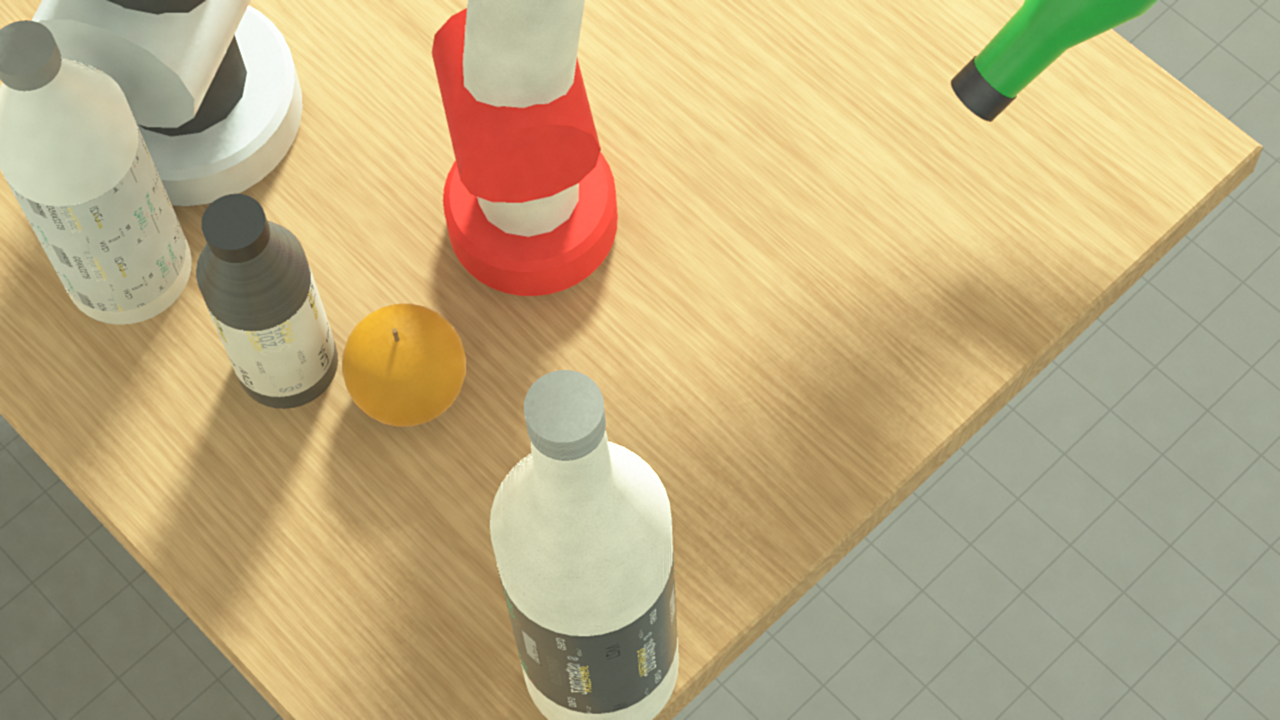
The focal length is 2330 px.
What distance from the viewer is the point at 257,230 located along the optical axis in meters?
1.082

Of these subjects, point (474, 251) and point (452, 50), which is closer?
point (452, 50)

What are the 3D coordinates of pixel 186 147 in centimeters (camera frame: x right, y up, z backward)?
(-24.1, 11.3, -123.8)

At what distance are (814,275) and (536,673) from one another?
11.24 inches

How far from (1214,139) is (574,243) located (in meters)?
0.354

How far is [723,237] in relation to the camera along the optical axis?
4.081ft

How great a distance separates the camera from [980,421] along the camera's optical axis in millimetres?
1210

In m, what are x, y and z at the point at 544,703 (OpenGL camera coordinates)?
(-0.045, -0.163, -1.108)

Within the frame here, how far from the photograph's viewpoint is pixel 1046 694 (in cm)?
180.0

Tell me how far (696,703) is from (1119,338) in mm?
470

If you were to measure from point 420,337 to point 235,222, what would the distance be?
12.2 centimetres

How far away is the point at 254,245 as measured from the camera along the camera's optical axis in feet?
3.550

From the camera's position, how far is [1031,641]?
5.967ft

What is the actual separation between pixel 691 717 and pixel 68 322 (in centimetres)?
72.5

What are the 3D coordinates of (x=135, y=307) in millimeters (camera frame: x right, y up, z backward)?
(-264, 27, -1218)

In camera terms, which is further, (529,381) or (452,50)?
(529,381)

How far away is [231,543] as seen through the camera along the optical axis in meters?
1.176

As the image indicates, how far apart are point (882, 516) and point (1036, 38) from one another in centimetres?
25.3

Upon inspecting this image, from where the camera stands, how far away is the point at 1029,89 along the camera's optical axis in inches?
50.33

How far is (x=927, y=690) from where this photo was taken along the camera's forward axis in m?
1.804
